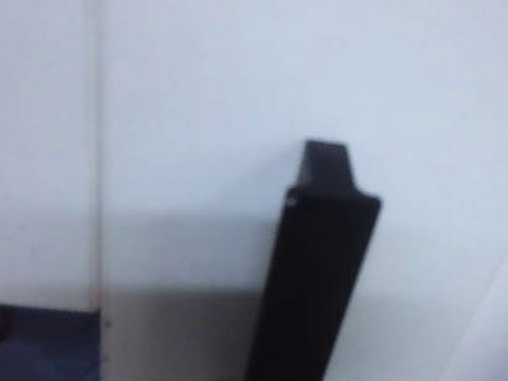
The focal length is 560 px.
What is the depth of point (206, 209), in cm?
9.7
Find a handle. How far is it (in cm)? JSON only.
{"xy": [313, 305], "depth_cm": 8.4}
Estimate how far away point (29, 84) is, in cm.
8.4
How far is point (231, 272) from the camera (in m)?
0.10
